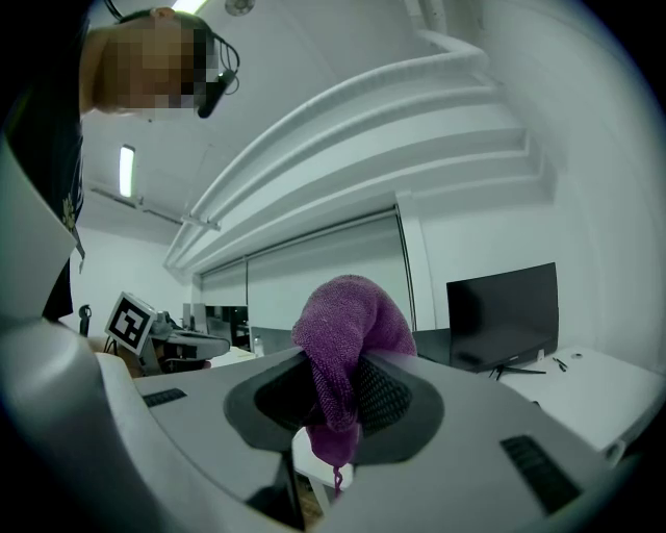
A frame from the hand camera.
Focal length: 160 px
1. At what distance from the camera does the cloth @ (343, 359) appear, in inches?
3.1 inches
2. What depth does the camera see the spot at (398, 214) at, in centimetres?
102.7 centimetres
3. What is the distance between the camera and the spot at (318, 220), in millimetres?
1181 millimetres
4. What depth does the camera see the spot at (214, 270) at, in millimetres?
2230 millimetres
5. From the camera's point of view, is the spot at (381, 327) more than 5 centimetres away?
yes
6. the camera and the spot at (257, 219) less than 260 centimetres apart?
yes
